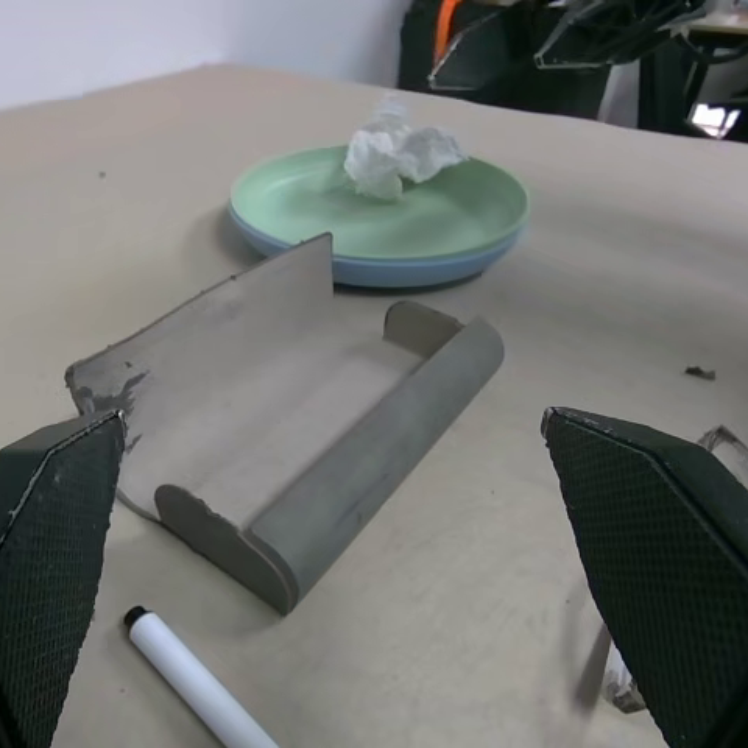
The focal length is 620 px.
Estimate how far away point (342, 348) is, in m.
0.304
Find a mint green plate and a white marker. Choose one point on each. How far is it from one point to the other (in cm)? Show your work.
Mint green plate: pixel (449, 226), depth ≈ 40.9 cm
White marker: pixel (155, 639), depth ≈ 17.8 cm
Gap across the image ≈ 23.1 cm
Depth gap = 40.9 - 17.8 = 23.1 cm
Total distance = √(gap across the image² + depth gap²) = √(23.1² + 23.1²) = 32.7 cm
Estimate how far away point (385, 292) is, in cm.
35.2
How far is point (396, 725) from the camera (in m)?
0.165
